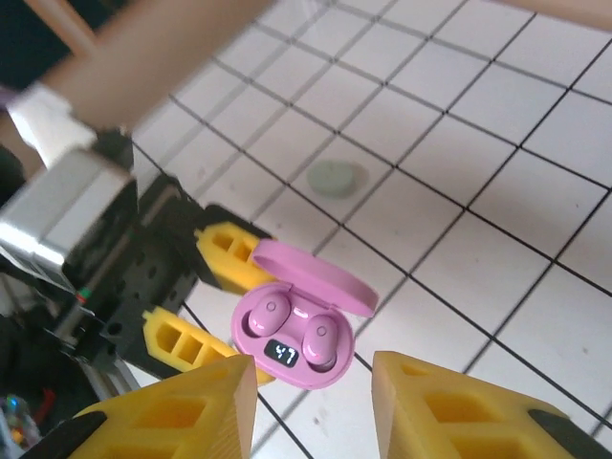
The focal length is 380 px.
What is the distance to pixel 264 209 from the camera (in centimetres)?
49.5

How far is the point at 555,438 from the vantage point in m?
0.055

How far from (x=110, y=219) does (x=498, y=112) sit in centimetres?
46.8

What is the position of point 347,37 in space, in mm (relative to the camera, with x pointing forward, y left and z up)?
(591, -66, 308)

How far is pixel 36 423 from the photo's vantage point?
0.436m

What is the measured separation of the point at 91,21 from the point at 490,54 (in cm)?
58.8

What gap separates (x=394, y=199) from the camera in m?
0.449

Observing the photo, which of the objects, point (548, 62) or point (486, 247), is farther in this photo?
point (548, 62)

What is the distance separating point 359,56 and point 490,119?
220 mm

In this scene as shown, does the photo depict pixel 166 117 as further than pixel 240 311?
Yes

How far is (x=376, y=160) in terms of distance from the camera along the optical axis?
1.574 ft

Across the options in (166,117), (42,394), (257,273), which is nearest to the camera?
(257,273)

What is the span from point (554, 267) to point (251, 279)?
1.066ft

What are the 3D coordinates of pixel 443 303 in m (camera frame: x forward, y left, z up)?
(0.384, -0.140, -0.071)

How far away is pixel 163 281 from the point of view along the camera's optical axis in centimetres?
20.6

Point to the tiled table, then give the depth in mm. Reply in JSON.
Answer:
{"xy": [497, 143], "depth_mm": 442}

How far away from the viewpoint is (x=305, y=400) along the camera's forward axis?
38.1 centimetres

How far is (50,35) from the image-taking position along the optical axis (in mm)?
552
